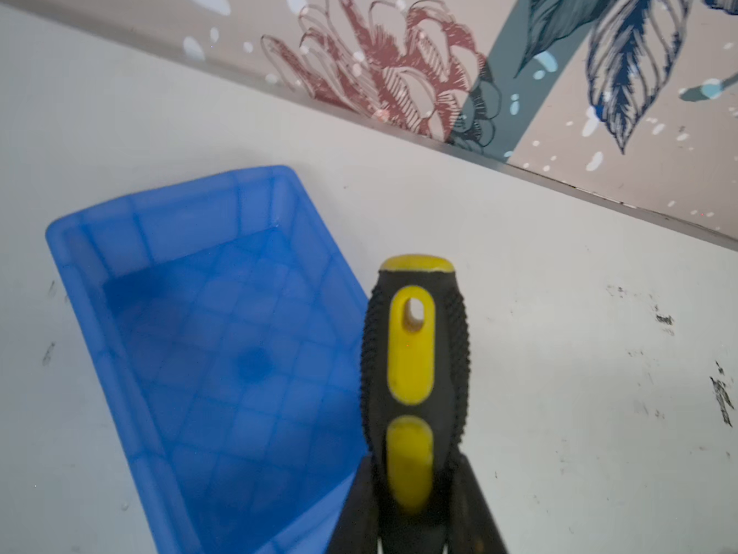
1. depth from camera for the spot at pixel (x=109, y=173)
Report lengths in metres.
around 0.289 m
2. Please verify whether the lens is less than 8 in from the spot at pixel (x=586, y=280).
nope
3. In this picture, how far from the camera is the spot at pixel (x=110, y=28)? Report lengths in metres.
around 0.368 m
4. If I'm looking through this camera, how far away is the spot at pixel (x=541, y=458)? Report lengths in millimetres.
around 281 mm
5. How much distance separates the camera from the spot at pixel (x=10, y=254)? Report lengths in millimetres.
around 250 mm
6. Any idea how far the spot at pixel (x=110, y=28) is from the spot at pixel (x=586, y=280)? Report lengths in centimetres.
around 52.8 cm
